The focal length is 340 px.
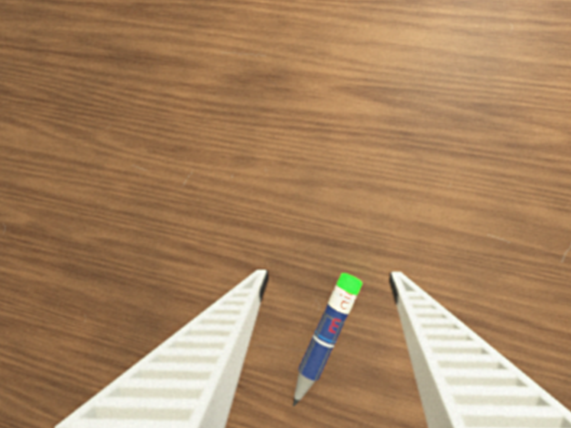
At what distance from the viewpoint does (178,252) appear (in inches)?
11.58

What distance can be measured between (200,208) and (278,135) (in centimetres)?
8.9

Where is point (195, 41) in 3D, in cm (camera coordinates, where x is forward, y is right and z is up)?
(30.7, -7.7, 15.2)

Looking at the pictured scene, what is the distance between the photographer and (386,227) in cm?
25.1

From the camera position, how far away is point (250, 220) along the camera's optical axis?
280mm

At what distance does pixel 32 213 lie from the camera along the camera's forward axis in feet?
1.099

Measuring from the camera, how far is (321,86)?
273mm

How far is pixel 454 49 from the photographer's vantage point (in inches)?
9.72

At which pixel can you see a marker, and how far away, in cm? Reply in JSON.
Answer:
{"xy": [327, 333], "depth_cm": 24.0}

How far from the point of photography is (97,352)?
1.004 ft

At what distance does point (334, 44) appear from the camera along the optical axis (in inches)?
10.74

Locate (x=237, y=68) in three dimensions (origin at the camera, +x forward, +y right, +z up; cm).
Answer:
(29.4, -3.9, 12.4)
